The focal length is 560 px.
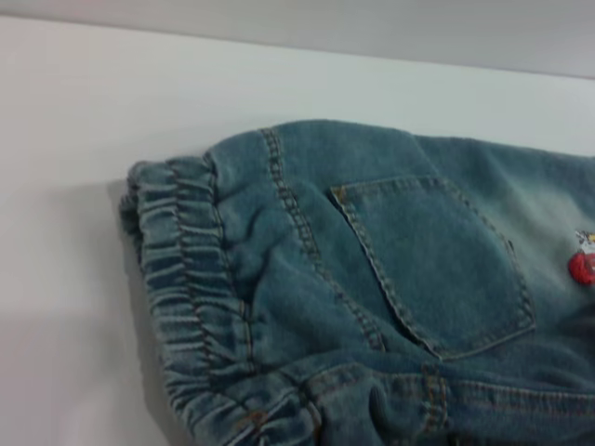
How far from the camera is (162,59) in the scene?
350 mm

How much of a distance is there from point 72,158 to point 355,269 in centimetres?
16.5

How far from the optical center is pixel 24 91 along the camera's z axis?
293 mm

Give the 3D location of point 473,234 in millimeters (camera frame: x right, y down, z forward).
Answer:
(126, 5, 396)

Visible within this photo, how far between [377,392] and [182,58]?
0.233 metres

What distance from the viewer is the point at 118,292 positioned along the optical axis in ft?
0.888

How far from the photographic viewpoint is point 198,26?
36.5 cm

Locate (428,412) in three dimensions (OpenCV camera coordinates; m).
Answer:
(0.068, 0.093, 0.287)

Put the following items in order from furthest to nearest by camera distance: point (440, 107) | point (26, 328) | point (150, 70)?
1. point (440, 107)
2. point (150, 70)
3. point (26, 328)

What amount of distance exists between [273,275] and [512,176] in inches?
10.40

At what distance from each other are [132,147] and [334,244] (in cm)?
12.5

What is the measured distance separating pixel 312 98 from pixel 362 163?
6.1cm

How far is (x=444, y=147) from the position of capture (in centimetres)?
44.0

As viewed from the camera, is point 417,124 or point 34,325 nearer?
point 34,325

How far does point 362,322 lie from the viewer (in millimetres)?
305

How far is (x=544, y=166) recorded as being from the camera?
0.498 m

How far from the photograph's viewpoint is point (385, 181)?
38.0 cm

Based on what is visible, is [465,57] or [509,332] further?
[465,57]

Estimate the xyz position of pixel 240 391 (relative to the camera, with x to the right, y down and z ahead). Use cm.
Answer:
(-2.4, 7.5, 25.7)

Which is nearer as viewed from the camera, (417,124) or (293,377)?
(293,377)

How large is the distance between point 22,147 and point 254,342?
0.479 feet

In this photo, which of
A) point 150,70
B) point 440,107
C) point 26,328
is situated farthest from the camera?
point 440,107

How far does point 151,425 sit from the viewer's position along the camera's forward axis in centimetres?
25.4
